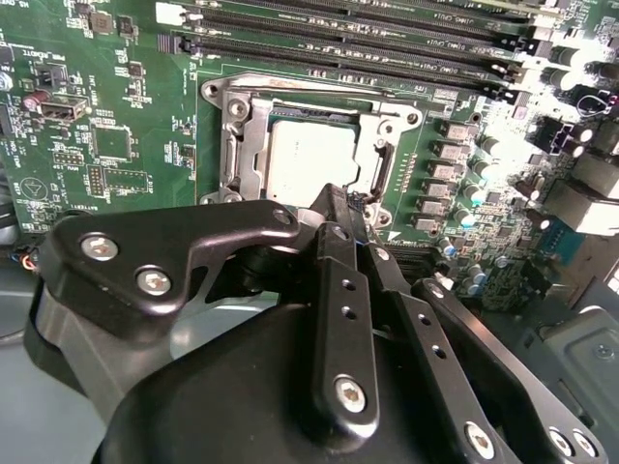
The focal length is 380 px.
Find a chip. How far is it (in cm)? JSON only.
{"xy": [308, 159], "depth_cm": 18.1}
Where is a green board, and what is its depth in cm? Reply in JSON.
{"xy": [127, 145], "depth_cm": 17.9}
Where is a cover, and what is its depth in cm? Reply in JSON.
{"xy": [368, 147], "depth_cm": 18.1}
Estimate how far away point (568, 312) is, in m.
0.219
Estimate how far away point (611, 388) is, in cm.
17.3
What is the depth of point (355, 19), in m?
0.158
